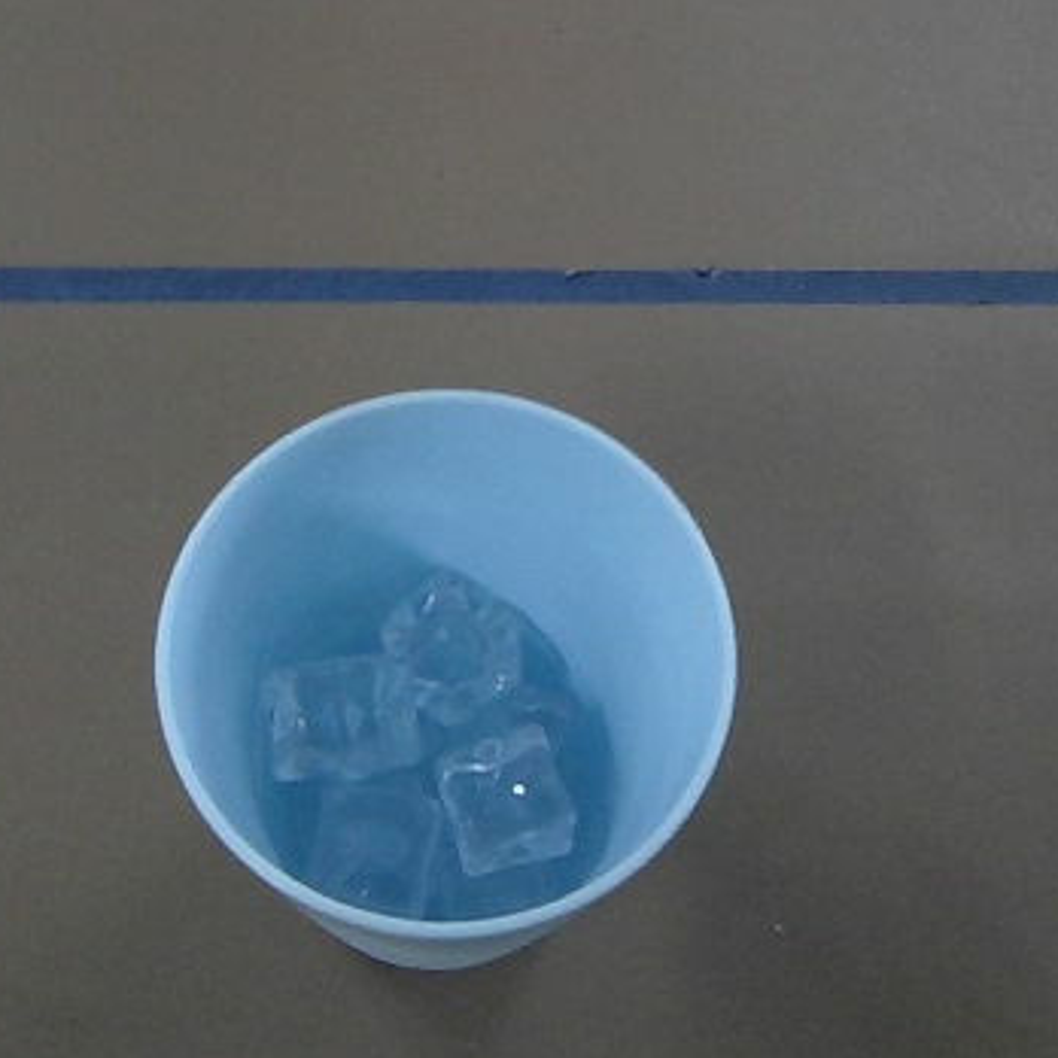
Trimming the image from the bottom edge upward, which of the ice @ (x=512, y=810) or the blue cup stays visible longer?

the blue cup

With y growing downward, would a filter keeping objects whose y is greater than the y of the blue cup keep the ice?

yes

